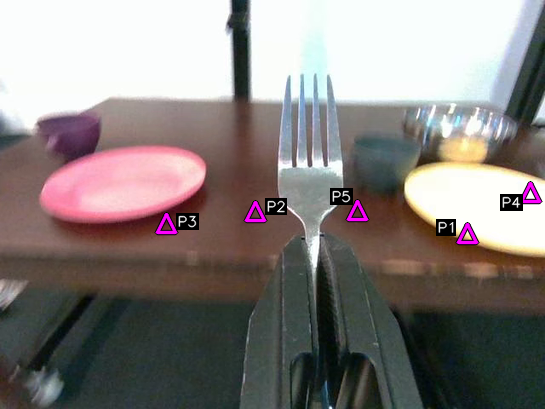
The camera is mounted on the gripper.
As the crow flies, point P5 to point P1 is 4.7 inches.
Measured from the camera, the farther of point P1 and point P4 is point P4.
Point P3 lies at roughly 15.5 inches from the camera.
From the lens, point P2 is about 16.2 inches away.
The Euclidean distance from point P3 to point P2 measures 4.1 inches.
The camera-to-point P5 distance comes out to 16.5 inches.
